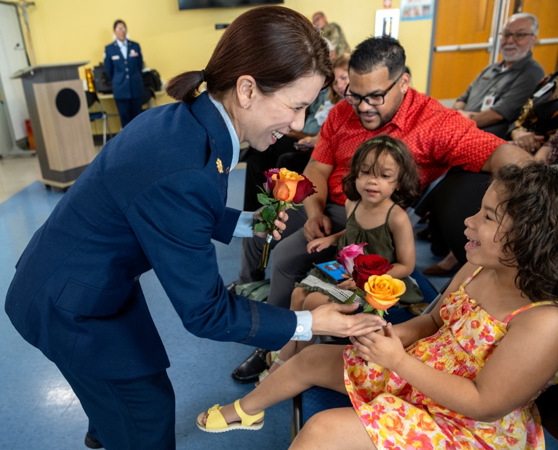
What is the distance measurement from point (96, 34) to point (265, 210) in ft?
24.4

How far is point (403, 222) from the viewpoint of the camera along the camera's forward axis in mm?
1826

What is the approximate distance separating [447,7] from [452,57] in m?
0.79

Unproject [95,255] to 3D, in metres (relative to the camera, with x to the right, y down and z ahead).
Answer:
(-0.45, 0.07, 1.09)

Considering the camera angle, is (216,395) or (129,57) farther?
(129,57)

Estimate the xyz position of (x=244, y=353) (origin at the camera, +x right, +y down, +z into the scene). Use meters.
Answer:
(-0.18, 0.65, 2.29)

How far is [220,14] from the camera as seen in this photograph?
24.9 ft

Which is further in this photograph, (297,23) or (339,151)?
(339,151)

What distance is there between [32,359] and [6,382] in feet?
0.60

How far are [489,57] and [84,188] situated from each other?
7955mm

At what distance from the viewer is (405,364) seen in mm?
1135

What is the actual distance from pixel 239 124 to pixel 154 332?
2.09ft

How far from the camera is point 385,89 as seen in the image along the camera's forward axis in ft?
6.83

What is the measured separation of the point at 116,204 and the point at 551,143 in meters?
2.56

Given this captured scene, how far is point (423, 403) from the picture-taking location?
46.6 inches

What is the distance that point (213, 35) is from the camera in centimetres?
773

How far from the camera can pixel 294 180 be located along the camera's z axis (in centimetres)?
144

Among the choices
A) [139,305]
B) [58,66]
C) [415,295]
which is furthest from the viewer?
[58,66]

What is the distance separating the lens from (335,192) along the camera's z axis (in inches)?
93.4

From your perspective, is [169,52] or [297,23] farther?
[169,52]

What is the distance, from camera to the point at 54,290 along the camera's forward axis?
1.11m

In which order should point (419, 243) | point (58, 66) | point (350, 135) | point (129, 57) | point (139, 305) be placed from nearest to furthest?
point (139, 305)
point (350, 135)
point (419, 243)
point (58, 66)
point (129, 57)

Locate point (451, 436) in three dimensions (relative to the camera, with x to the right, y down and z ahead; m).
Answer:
(0.42, 0.52, 1.10)
